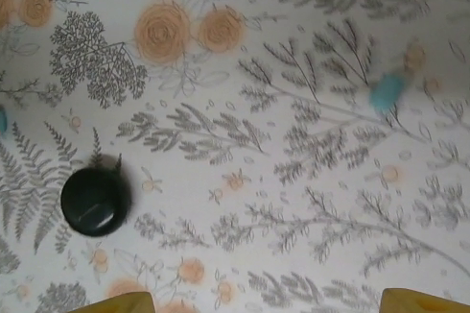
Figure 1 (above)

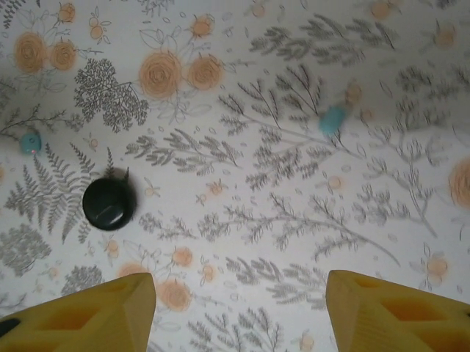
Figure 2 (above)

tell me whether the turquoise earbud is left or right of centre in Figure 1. Right
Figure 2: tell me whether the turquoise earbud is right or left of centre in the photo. Right
